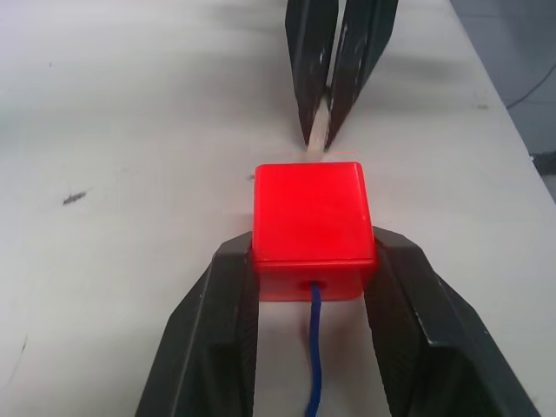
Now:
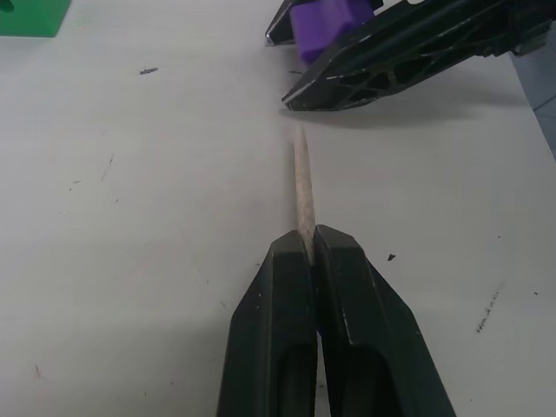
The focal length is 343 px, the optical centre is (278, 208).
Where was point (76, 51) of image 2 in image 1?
out of view
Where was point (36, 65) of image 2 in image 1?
out of view
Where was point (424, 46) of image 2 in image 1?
moved
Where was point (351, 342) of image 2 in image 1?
on the gripper
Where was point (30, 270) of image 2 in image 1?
out of view
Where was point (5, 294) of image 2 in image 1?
out of view
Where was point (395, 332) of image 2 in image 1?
on the gripper
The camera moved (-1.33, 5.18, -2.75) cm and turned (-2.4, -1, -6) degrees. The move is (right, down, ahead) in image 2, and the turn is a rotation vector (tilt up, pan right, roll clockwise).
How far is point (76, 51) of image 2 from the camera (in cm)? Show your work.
In image 1: out of view, so can't triangulate
Depth ≈ 14.7 cm
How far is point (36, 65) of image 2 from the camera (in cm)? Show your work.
In image 1: out of view, so can't triangulate
Depth ≈ 14.3 cm
